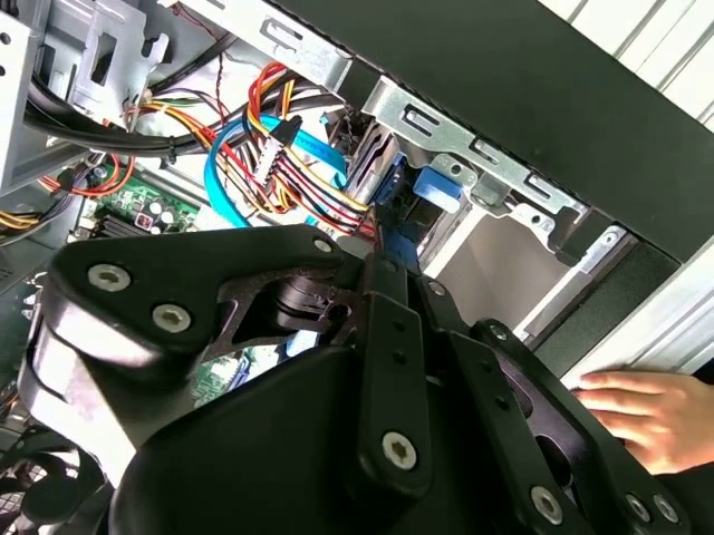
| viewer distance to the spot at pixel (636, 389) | 38 cm |
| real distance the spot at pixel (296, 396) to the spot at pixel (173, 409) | 2 cm |
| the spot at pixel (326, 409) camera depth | 7 cm |
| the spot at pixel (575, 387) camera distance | 41 cm |
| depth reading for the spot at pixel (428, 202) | 16 cm |
